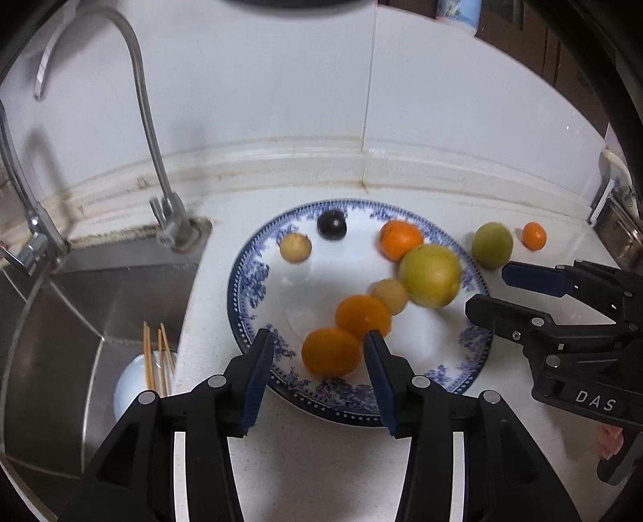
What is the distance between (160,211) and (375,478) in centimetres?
26.7

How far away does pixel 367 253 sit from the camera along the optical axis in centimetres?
22.0

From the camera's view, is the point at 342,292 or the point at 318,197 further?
the point at 318,197

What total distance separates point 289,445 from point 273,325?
81mm

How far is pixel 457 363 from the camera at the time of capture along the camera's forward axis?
0.144 metres

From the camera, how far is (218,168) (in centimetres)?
27.4

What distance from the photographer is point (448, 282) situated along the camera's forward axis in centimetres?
15.3

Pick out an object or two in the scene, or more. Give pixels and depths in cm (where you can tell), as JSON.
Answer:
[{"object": "large yellow-green fruit", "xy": [430, 275], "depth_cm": 15.5}, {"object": "steel sink", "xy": [80, 304]}, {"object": "blue-and-white plate", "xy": [249, 289], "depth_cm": 18.0}, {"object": "orange fruit", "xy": [331, 351], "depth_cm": 13.2}]

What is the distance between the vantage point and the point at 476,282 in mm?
190

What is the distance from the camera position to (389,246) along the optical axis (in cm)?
19.9

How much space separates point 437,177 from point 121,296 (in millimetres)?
470

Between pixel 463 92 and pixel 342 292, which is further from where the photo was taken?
pixel 463 92

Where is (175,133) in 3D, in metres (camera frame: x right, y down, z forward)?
(-0.179, -0.175, 0.237)

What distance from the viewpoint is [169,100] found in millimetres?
201

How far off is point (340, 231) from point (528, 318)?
0.169 m

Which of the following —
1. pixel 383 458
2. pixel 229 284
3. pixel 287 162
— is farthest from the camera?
pixel 287 162

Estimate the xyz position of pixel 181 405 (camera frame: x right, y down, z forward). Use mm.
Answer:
(-47, 45, 66)

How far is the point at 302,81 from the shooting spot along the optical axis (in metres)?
0.214
